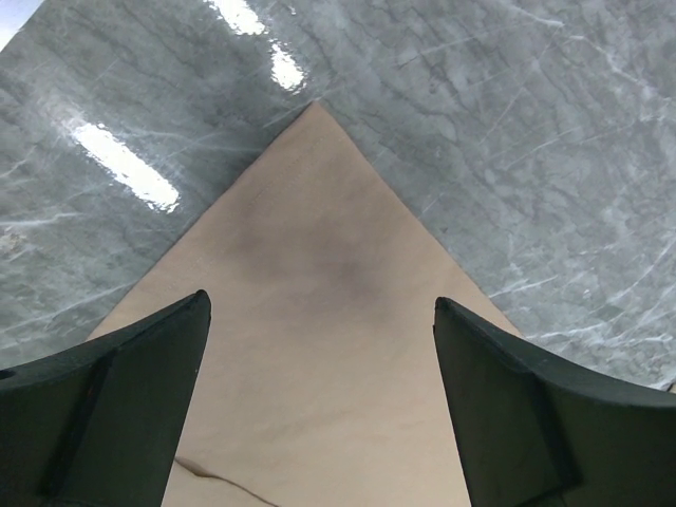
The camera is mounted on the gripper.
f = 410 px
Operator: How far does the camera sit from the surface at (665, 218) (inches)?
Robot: About 10.8 inches.
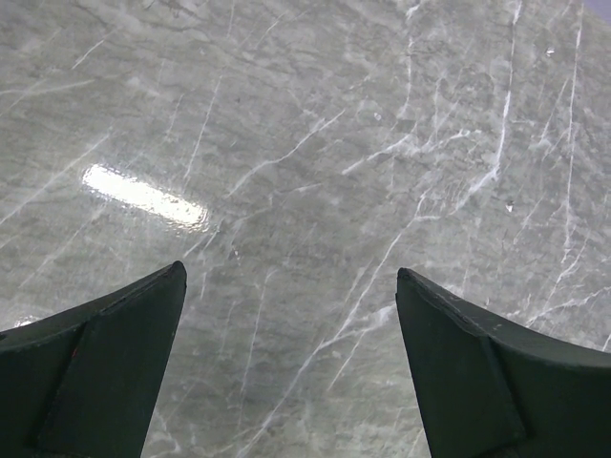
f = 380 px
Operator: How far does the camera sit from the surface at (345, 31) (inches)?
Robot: About 13.3 inches.
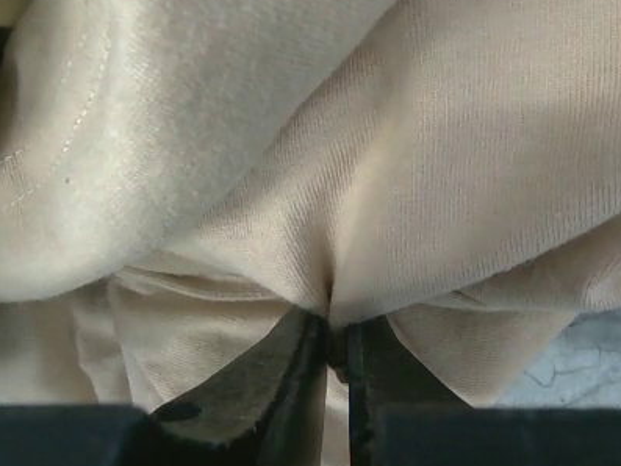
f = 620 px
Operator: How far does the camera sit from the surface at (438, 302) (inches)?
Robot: About 5.0 inches.
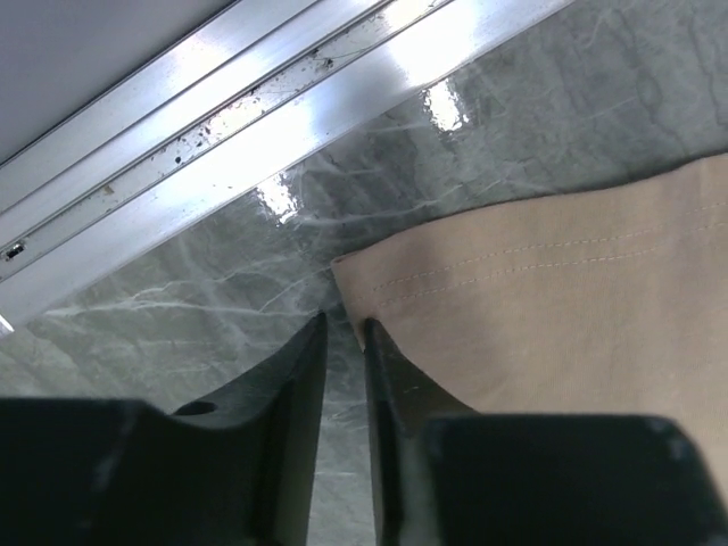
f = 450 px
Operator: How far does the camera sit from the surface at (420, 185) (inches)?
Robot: About 5.3 inches.
